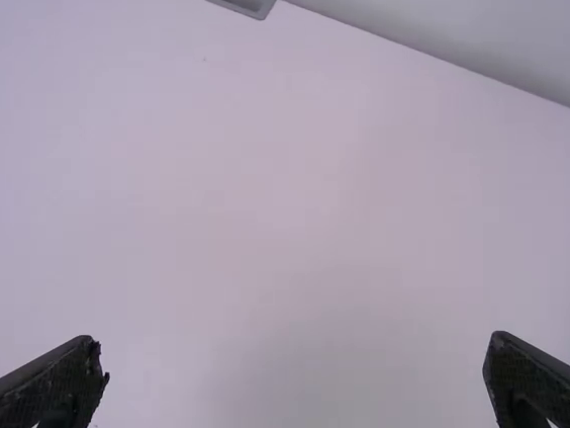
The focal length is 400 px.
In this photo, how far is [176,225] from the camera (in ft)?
0.917

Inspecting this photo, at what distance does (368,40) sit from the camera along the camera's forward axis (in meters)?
0.346

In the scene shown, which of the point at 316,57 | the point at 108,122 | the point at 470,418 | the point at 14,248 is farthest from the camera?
the point at 316,57

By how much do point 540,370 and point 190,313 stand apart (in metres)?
0.218

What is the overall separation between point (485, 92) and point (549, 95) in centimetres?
7.1

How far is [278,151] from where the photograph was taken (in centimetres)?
30.3

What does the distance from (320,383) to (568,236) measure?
21.3 centimetres

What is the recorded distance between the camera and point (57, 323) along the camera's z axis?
253 mm

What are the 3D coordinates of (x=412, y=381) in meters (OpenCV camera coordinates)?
(0.081, 0.107, 0.250)

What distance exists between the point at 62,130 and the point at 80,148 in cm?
2.2

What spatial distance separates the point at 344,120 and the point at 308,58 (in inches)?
2.67

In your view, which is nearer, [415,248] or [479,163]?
[415,248]

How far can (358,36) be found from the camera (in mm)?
348

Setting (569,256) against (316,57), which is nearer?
(569,256)

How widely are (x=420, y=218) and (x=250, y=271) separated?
130mm

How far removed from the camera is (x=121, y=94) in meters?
0.315

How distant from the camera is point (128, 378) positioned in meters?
0.244

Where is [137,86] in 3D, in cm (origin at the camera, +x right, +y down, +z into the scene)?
(-11.8, -10.2, 31.8)

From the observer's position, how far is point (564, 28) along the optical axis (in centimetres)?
29.9

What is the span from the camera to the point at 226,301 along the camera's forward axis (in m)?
0.263

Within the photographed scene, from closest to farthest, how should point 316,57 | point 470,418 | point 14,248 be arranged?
point 470,418
point 14,248
point 316,57

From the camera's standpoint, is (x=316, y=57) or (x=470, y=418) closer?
(x=470, y=418)

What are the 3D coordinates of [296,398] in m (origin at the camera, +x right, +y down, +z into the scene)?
(0.007, 0.113, 0.244)
